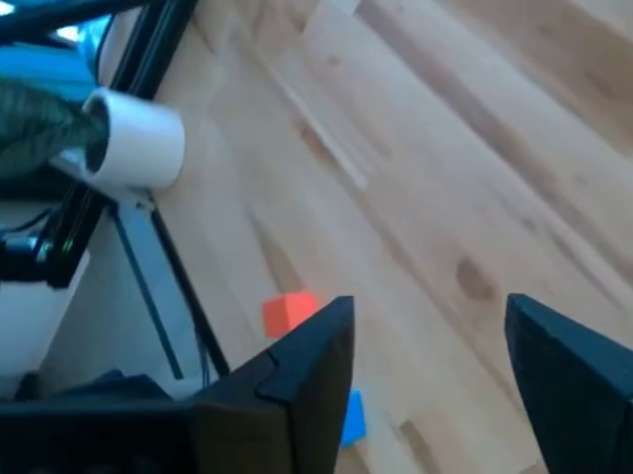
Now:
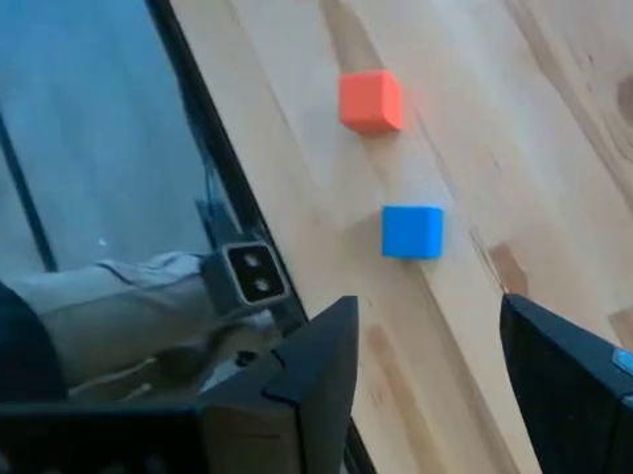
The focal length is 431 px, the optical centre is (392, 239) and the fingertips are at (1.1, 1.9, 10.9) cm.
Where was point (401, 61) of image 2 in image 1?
[315, 278]
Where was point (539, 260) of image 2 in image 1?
[437, 433]
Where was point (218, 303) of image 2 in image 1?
out of view
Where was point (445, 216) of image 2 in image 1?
[362, 400]
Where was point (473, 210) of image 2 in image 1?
[381, 392]
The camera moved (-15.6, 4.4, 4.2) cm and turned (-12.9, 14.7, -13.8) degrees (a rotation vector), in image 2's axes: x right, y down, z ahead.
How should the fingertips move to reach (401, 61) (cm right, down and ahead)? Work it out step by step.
Same point in image 1: (315, 278)
Lens distortion: small
Corrected for the turn = (315, 278) rotated by (12.9, -14.7, 13.8) degrees = (196, 144)
Shift in x = 196 − 401 = -205 px
Pixels from centre = 196 − 392 = -196 px
Depth = (focal length × move right − pixels from centre × move ahead) ÷ shift = (431 × (-15.6) − (-196) × 4.2) ÷ (-205) = (-6723.6 − (-823.2)) ÷ (-205) = -5900.4 ÷ (-205) = 28.8 cm
Right of the camera = (x − centre x) × depth ÷ focal length = (401 − 392) × 28.8 ÷ 431 = 0.6 cm
Down from the camera = (y − centre y) × depth ÷ focal length = (61 − 239) × 28.8 ÷ 431 = -11.9 cm
Offset = (right, down, depth) − fingertips = (0.6, -11.9, 28.8) − (1.1, 1.9, 10.9) = (-0.5, -13.8, 17.9) cm
Between the fingers? no
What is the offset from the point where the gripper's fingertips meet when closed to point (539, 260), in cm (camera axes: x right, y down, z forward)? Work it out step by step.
Same point in image 1: (437, 433)
Lens distortion: small
Corrected for the turn = (437, 433) rotated by (12.9, -14.7, 13.8) degrees = (293, 320)
Shift in x = 293 − 539 = -246 px
Pixels from centre = 293 − 392 = -99 px
Depth = (focal length × move right − pixels from centre × move ahead) ÷ shift = (431 × (-15.6) − (-99) × 4.2) ÷ (-246) = (-6723.6 − (-415.8)) ÷ (-246) = -6307.8 ÷ (-246) = 25.6 cm
Right of the camera = (x − centre x) × depth ÷ focal length = (539 − 392) × 25.6 ÷ 431 = 8.7 cm
Down from the camera = (y − centre y) × depth ÷ focal length = (260 − 239) × 25.6 ÷ 431 = 1.2 cm
Offset = (right, down, depth) − fingertips = (8.7, 1.2, 25.6) − (1.1, 1.9, 10.9) = (7.6, -0.7, 14.7) cm
Between the fingers? no
